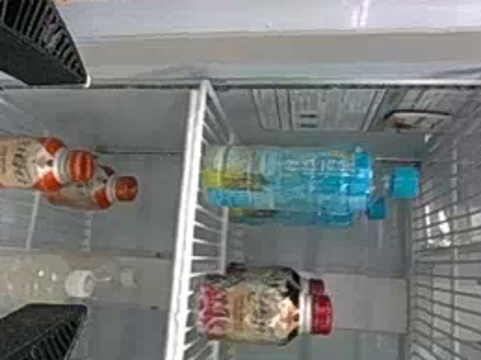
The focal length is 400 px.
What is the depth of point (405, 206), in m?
0.665
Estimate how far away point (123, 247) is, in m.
0.742
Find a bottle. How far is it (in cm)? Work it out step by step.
Pixel: (25, 162)
Edge pixels: (33, 187), (35, 137)
Size in pixels = sqrt((35 - 33)^2 + (187 - 137)^2) = 50 px
Actual size ≈ 5.7 cm
Depth = focal length * actual size / size in pixels = 400 * 5.7 / 50 = 45.6 cm
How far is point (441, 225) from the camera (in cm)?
52.4
